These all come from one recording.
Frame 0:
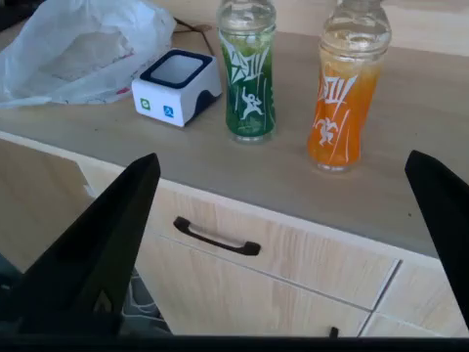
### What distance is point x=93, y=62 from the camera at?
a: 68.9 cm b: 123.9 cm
a

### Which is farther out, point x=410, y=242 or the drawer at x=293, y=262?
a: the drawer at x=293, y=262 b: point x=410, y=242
a

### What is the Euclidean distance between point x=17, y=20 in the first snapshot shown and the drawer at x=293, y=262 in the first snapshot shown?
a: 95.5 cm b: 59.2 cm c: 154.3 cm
a

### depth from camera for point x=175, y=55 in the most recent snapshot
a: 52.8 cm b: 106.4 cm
a

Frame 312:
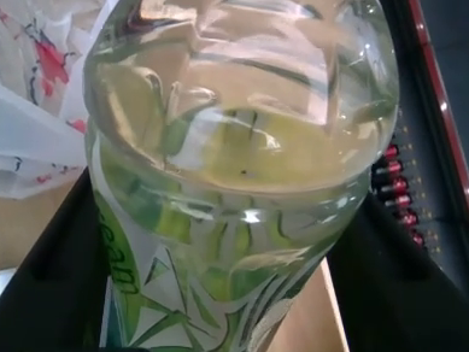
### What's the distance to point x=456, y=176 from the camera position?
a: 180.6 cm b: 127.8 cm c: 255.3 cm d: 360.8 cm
a

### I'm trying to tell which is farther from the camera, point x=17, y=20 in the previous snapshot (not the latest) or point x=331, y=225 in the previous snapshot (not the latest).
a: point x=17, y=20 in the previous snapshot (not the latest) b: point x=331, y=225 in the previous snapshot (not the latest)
a

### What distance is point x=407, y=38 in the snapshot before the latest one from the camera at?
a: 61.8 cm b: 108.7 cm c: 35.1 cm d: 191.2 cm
a

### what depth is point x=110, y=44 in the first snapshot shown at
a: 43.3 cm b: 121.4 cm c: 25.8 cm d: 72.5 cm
d

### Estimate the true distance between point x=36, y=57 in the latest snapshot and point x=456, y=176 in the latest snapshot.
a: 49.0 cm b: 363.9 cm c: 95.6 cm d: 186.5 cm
d

